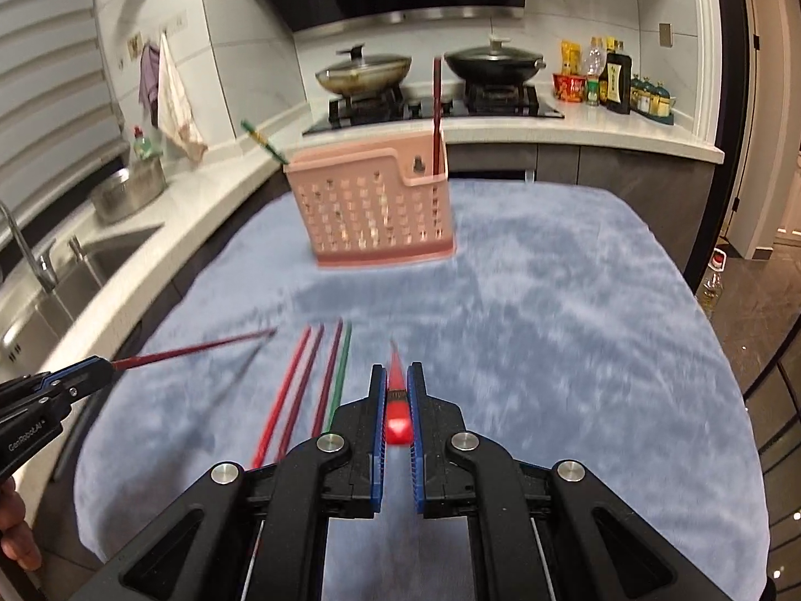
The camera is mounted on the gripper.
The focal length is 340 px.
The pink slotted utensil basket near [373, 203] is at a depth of 38.2 centimeters.
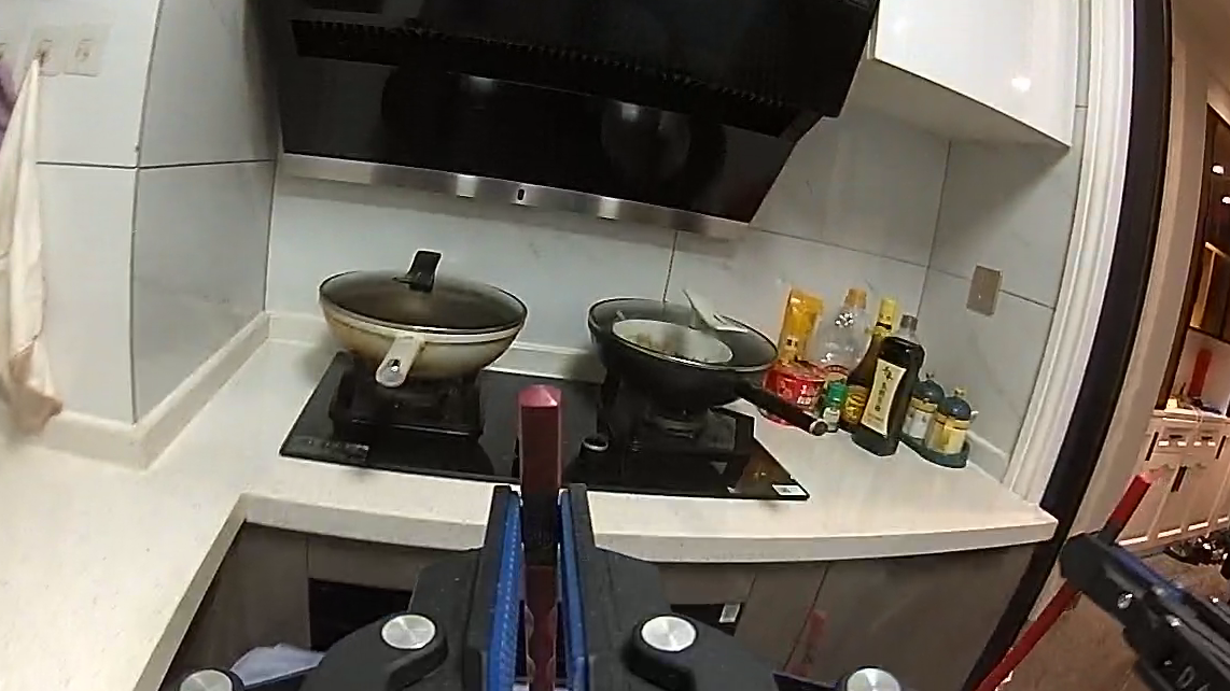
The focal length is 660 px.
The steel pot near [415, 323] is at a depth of 93.5 centimeters.
